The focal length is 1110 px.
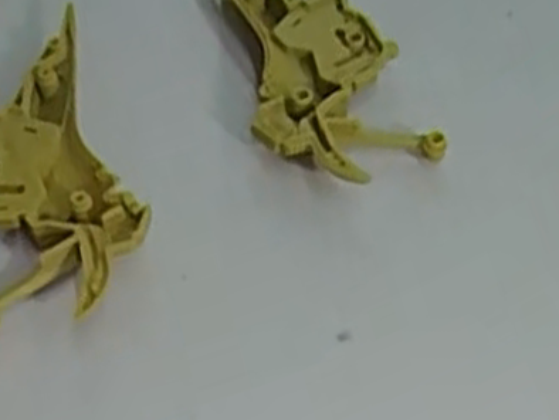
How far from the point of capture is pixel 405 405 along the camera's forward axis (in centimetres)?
27.4

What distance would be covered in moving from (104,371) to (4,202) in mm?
57

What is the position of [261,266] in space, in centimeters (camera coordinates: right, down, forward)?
(-0.5, 1.5, 29.4)

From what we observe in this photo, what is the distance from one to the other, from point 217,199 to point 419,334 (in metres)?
0.068

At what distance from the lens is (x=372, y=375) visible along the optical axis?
27.8cm

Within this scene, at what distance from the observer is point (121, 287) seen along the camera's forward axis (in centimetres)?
27.9

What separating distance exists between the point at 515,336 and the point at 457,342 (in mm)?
16

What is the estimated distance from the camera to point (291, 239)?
301 millimetres

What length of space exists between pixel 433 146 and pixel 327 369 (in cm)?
7.8

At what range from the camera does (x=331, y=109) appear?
12.47 inches

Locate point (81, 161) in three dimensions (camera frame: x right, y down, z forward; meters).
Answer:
(-0.053, -0.013, 0.301)

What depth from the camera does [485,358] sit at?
0.286 m

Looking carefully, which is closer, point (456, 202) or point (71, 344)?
point (71, 344)

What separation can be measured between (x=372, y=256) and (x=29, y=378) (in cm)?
9.5

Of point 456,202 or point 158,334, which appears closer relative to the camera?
point 158,334

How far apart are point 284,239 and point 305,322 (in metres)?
0.028

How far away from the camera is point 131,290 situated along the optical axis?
0.918 feet

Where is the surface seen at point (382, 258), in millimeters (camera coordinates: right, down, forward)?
(28, 13, 301)

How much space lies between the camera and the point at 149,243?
0.286 m

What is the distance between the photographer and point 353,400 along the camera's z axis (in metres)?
0.273

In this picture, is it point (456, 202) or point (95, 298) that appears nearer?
point (95, 298)
